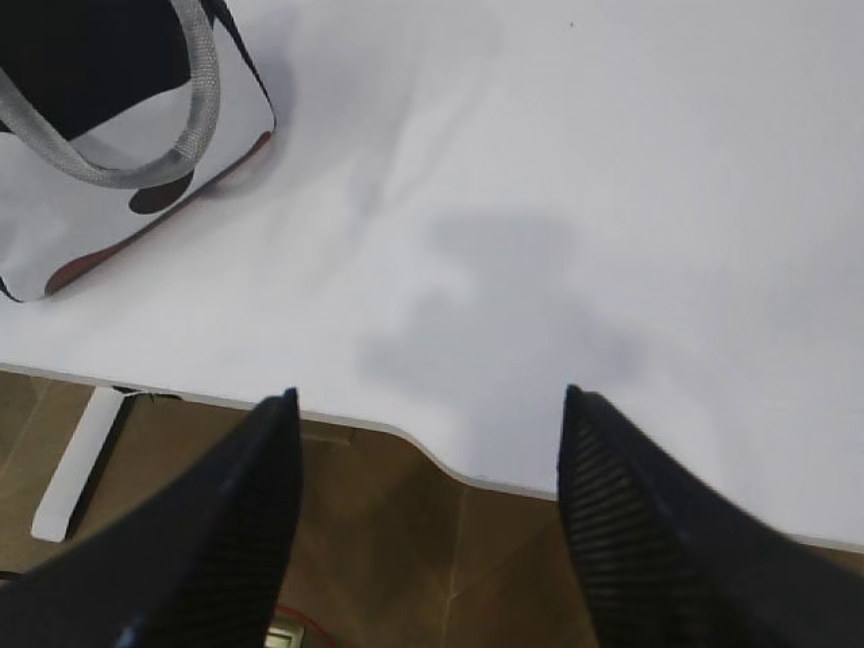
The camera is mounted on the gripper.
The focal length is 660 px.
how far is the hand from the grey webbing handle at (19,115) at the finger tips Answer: The separation between the fingertips and the grey webbing handle at (19,115) measures 32.2 cm.
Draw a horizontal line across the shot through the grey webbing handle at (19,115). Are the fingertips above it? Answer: No.
